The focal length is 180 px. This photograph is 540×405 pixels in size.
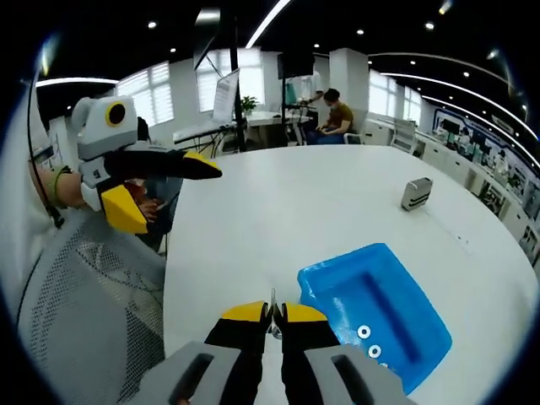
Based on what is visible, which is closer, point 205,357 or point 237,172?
point 205,357

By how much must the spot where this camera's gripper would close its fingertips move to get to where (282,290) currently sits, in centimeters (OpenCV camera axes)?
(0.8, 3.0, 8.1)

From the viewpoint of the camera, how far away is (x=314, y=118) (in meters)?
2.072

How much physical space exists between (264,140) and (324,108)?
1.029 meters

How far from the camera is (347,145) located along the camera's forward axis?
76.8cm

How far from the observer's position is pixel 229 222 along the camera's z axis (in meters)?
0.317

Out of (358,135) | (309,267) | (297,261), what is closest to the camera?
(309,267)

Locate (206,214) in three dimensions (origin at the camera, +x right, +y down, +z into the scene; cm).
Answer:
(-13.1, -0.3, 33.7)

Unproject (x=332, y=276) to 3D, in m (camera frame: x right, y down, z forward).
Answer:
(0.069, 0.068, 0.186)

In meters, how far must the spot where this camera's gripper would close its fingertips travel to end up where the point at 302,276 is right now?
0.045

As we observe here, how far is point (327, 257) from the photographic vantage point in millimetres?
245

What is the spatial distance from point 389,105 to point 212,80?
4.833 meters

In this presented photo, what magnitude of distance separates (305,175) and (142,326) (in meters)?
0.478

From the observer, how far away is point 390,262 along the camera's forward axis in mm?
171

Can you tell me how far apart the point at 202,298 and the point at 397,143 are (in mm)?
3008

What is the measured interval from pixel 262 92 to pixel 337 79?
5.661 feet

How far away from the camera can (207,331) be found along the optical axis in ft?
0.527

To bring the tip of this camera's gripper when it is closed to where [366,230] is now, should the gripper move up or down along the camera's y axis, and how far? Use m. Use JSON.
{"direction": "up", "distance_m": 0.036}

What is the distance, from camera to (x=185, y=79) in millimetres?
2790

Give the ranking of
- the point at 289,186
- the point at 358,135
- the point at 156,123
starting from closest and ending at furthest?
the point at 289,186, the point at 358,135, the point at 156,123

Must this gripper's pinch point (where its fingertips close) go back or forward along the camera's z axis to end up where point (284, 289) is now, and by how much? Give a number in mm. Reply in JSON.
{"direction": "forward", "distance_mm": 81}

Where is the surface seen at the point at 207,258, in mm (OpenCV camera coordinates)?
(-97, 63, 249)

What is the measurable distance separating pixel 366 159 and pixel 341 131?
1.391 m

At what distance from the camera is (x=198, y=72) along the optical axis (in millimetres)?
2782

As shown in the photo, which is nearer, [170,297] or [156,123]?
[170,297]

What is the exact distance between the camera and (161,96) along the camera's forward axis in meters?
2.825
